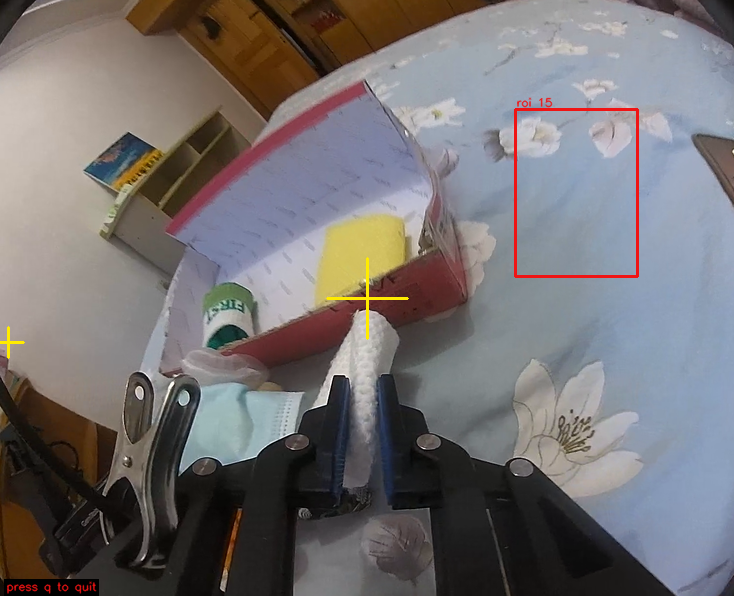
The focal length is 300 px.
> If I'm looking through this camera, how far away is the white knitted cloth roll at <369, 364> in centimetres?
13
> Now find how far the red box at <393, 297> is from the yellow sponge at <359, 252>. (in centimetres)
5
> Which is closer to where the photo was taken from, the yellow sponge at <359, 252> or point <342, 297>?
point <342, 297>
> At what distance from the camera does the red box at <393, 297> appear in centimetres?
16
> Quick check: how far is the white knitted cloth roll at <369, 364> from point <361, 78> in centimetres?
77
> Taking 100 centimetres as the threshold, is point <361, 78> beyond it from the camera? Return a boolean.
false
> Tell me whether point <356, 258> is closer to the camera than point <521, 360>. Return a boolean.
false
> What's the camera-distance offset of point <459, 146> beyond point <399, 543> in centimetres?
11
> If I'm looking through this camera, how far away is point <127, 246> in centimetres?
121
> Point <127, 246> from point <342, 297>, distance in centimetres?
168
